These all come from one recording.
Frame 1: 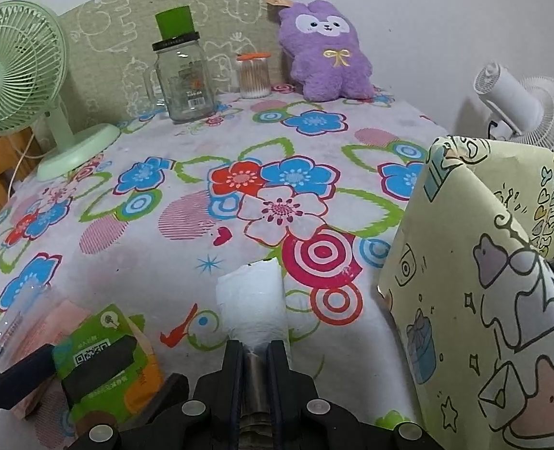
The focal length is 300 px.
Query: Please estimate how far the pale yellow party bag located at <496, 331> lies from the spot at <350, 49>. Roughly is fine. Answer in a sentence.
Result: I'd say 19 inches.
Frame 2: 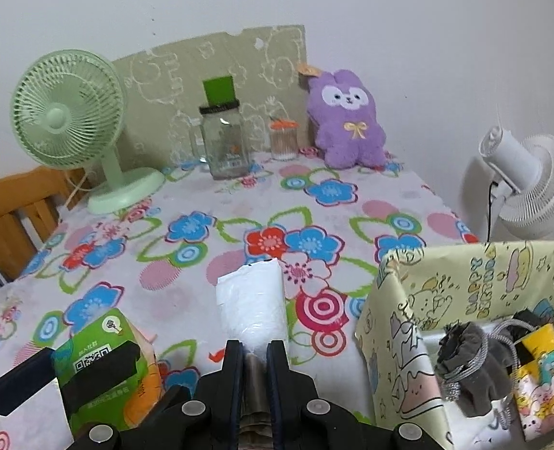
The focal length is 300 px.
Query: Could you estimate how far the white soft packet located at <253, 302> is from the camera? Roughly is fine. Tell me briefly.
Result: Approximately 6 inches.
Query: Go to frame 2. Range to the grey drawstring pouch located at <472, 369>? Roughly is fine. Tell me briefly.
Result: 5 inches or so.
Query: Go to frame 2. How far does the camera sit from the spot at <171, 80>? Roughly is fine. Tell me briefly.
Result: Maybe 22 inches.
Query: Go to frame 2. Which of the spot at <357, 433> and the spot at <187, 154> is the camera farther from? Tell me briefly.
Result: The spot at <187, 154>, by depth.
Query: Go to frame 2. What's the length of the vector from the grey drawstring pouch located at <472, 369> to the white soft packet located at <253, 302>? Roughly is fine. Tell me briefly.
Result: approx 5 inches
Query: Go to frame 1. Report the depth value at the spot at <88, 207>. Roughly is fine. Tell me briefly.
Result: Somewhere near 11 inches.
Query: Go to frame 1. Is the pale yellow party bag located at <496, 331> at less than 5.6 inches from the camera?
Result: yes
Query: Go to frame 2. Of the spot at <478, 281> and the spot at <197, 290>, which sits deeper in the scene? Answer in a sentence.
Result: The spot at <197, 290> is further.
